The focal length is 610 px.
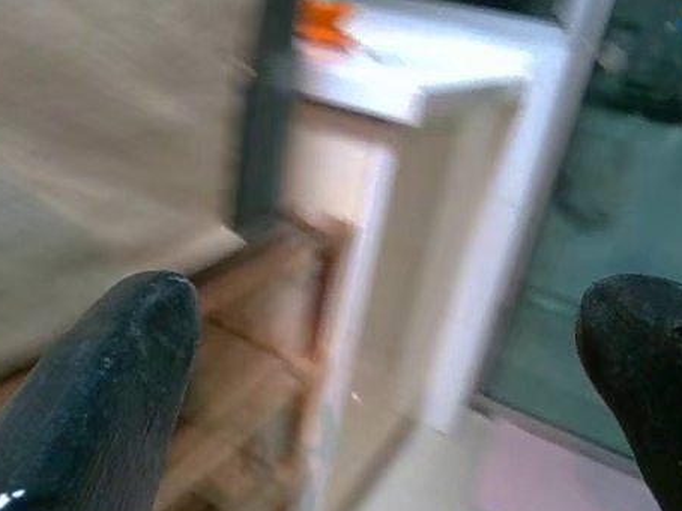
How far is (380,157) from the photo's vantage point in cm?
66.7

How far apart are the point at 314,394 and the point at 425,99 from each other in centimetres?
39.9

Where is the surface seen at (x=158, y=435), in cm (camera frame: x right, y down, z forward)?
(-2.5, 2.5, 8.3)

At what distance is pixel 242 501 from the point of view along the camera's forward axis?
80.7 centimetres

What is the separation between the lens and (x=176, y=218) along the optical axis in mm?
423

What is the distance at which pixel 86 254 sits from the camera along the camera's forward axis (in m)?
0.35

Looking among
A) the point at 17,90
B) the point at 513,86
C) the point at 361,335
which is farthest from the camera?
the point at 513,86

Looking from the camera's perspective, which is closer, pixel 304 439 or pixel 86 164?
pixel 86 164

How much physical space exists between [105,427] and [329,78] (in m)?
0.62

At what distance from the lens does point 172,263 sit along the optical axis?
42.8 cm

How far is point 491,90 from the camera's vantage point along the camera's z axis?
0.86 metres

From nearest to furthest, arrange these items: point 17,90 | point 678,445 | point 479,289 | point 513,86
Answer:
point 678,445 < point 17,90 < point 513,86 < point 479,289

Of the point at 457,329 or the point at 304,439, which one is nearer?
the point at 304,439

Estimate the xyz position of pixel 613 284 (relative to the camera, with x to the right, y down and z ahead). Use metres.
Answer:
(0.042, 0.005, 0.093)

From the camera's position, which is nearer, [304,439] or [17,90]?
[17,90]

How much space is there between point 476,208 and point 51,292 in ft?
2.92

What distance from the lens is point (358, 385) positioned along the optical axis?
84.3 centimetres

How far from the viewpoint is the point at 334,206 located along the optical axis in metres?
0.71

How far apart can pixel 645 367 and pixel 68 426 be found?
0.234ft

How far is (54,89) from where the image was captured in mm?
305

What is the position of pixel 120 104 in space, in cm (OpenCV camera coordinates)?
(-12.6, -8.6, 34.5)

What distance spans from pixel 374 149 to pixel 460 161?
0.902 ft

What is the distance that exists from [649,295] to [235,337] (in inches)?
26.83
